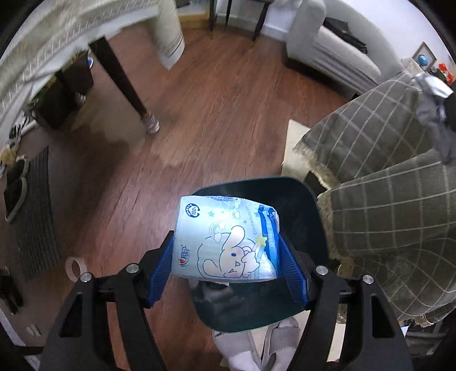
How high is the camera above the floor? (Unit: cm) 53 cm.
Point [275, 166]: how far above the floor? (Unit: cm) 0 cm.
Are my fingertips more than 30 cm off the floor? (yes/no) Yes.
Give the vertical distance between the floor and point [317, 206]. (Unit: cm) 29 cm.
